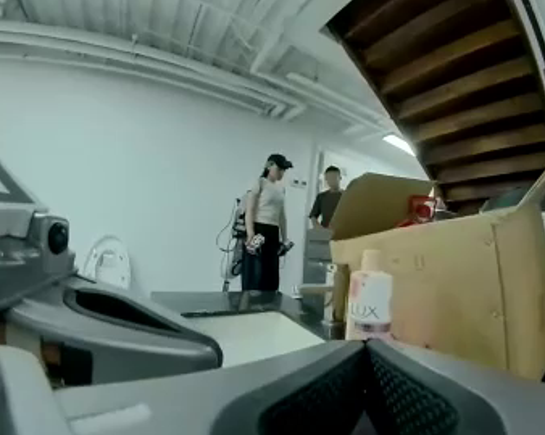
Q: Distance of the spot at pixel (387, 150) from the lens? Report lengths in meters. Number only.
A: 3.529
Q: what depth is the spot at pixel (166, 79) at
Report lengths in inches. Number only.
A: 93.3
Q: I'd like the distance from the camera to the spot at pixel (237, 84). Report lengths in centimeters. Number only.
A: 235.4
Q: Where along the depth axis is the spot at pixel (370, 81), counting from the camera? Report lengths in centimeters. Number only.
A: 175.2
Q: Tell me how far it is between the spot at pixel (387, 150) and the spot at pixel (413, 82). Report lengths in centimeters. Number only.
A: 212.5
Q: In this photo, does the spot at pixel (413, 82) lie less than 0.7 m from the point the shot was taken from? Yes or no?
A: No
